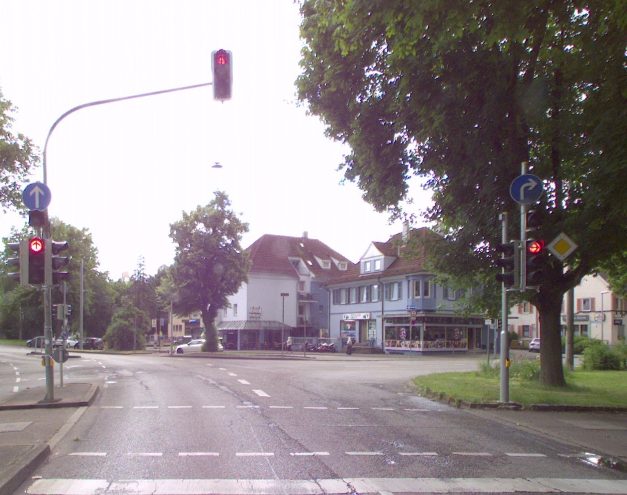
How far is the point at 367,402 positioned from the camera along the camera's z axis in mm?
11291

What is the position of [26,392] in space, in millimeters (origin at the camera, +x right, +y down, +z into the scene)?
(-7162, 3487, 11117)

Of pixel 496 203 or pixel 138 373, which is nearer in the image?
pixel 496 203

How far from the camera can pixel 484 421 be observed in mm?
9250

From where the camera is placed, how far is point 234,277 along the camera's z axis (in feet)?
111

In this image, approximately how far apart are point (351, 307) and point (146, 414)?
44.7m

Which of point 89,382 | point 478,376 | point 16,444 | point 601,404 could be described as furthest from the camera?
point 478,376

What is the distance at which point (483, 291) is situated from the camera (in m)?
16.1

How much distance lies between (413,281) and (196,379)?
106 feet

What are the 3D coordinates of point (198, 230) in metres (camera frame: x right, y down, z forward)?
(-8.29, -1.20, 35.02)

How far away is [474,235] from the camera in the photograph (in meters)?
15.8

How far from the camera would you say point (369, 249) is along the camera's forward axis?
51.9 metres

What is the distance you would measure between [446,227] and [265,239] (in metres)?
46.3

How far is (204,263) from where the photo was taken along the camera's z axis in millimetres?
36200

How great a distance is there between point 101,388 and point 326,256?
179 ft

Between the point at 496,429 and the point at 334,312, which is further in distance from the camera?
the point at 334,312

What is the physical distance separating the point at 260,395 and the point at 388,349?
37.0m

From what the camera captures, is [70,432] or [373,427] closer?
[70,432]

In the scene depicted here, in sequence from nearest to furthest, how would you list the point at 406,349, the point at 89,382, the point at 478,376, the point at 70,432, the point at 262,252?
1. the point at 70,432
2. the point at 89,382
3. the point at 478,376
4. the point at 406,349
5. the point at 262,252

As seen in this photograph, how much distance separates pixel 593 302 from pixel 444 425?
54.7 meters

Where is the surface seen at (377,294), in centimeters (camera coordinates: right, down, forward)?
(571, 466, 5018)

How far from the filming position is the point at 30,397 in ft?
33.3

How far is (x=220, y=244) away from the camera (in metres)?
36.7
